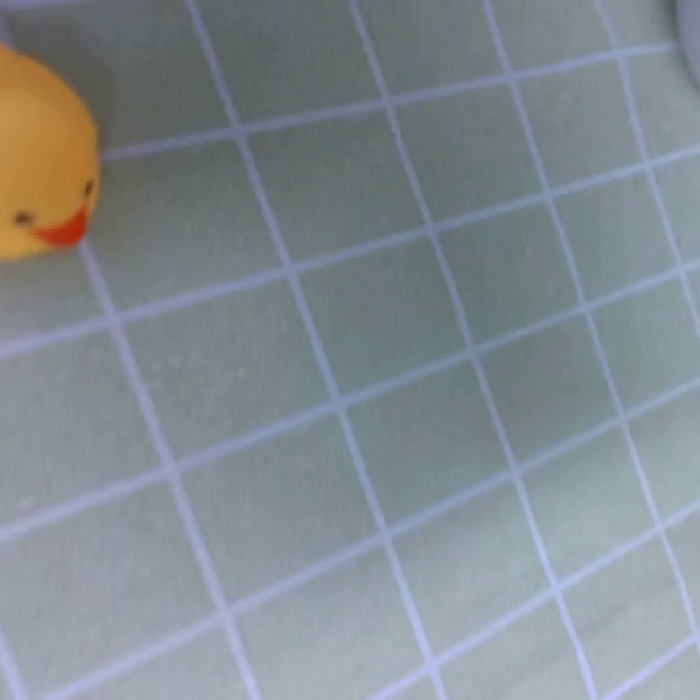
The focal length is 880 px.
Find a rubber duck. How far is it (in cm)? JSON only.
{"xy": [40, 153], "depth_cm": 19.8}
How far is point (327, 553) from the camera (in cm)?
24.4
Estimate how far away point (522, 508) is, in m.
0.277
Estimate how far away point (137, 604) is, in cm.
22.1
